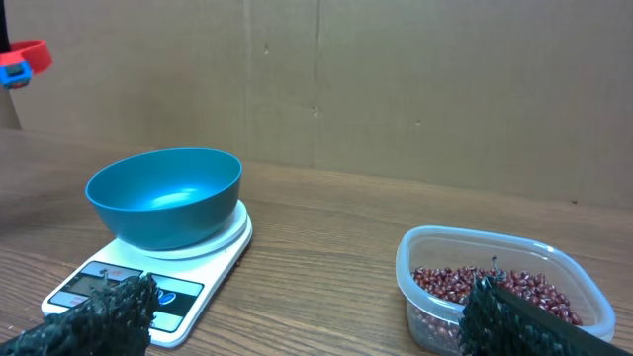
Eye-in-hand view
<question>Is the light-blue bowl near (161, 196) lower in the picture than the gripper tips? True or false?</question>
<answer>False</answer>
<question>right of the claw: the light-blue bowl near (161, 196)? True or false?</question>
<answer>False</answer>
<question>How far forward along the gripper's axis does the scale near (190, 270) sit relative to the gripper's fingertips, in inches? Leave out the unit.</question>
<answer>7.7</answer>
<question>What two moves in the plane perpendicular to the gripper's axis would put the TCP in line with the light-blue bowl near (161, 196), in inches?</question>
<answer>8.2 to the left and 5.2 down</answer>
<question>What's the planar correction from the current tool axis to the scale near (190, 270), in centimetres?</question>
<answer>13.2 to the left and 16.0 down</answer>
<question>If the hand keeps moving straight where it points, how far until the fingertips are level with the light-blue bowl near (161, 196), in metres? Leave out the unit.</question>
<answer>0.310</answer>
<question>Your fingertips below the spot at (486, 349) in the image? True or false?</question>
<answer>False</answer>
